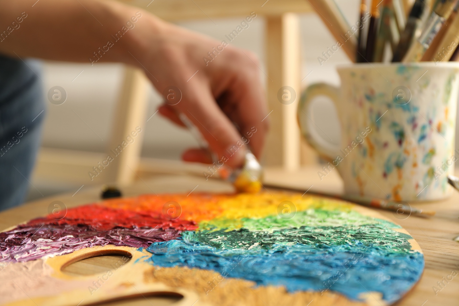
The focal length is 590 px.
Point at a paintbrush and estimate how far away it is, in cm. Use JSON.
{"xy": [366, 202], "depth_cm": 67.1}
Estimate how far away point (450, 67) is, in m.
0.649
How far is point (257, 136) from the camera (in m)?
0.790
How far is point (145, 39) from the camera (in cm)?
69.9
